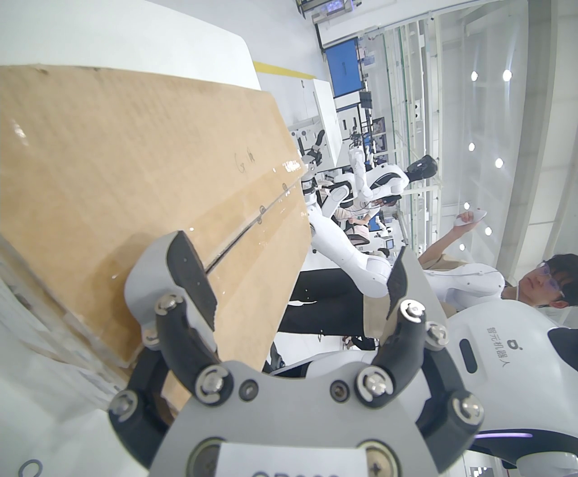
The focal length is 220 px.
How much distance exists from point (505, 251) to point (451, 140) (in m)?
3.03

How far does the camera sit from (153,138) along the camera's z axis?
11.5cm

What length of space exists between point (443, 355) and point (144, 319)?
0.11 m

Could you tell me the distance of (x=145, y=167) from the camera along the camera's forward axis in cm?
11.0

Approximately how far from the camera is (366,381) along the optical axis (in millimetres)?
57

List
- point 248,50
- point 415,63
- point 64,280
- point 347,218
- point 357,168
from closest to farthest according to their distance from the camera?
point 64,280
point 248,50
point 357,168
point 347,218
point 415,63

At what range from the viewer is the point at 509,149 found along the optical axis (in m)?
4.18

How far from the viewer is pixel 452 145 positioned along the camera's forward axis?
530.7 cm

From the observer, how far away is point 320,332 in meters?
1.21

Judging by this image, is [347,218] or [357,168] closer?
[357,168]

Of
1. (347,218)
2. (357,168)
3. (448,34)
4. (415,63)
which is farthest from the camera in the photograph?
(415,63)

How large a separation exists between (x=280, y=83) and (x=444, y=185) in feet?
17.28

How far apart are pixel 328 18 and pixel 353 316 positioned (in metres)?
6.24

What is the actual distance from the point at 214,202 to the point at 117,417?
0.411 feet

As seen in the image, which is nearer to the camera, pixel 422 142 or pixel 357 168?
pixel 357 168

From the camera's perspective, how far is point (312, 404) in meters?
0.05

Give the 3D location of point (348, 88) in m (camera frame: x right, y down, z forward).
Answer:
(1.300, -3.646, 5.104)

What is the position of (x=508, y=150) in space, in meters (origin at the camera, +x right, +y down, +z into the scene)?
(4.502, -1.865, 4.194)

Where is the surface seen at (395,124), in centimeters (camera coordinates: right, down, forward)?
(271.9, -306.3, 569.0)

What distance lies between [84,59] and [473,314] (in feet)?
2.55

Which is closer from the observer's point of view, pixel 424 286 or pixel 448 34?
pixel 424 286

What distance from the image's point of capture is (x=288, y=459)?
4.3 centimetres

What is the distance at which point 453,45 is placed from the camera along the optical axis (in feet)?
14.25
